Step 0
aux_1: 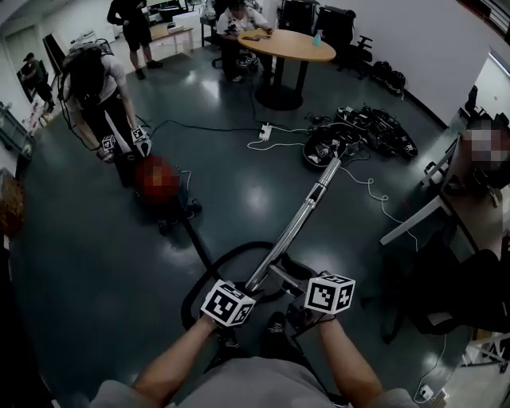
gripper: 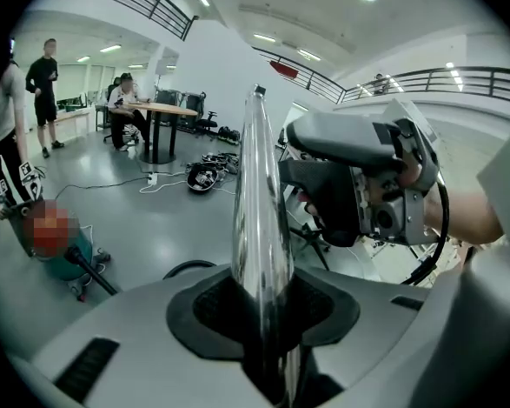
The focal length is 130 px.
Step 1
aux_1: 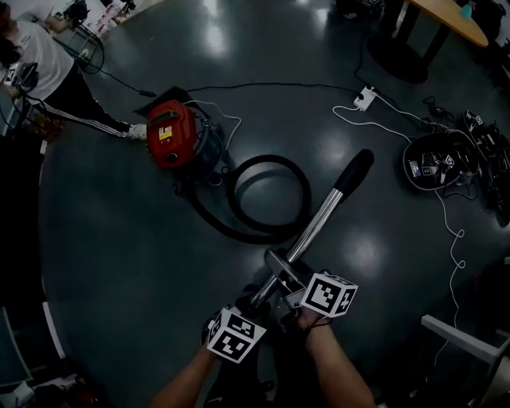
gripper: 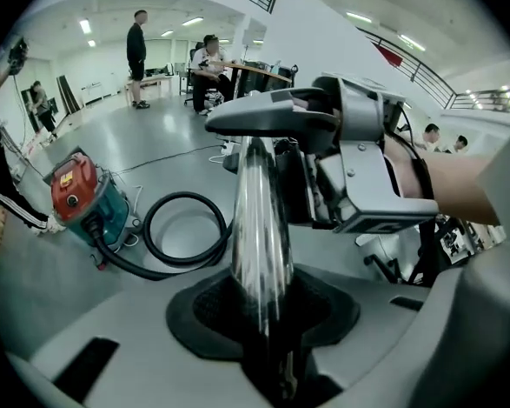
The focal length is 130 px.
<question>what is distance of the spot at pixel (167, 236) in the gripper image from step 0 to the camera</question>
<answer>About 2.9 feet</answer>
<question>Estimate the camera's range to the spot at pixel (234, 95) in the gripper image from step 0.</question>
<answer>About 9.8 feet</answer>
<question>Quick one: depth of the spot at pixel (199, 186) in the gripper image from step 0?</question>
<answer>About 4.7 feet</answer>
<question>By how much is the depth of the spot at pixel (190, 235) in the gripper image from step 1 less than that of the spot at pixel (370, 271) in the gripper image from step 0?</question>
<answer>2.2 feet</answer>
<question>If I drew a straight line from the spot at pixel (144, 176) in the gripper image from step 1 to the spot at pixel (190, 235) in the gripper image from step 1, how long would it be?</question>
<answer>About 2.0 feet</answer>
